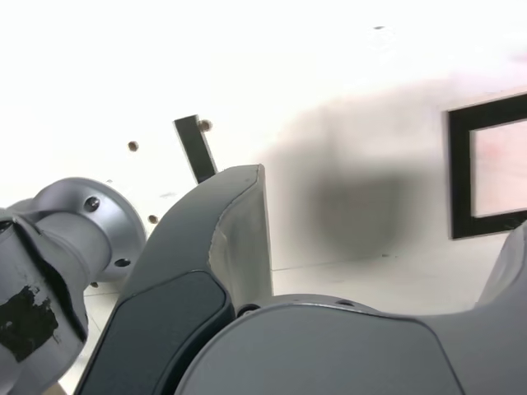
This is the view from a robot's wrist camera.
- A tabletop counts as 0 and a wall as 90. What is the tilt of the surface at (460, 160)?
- about 0 deg
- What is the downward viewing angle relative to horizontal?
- about 64 deg
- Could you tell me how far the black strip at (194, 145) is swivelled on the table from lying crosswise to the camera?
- about 75 deg
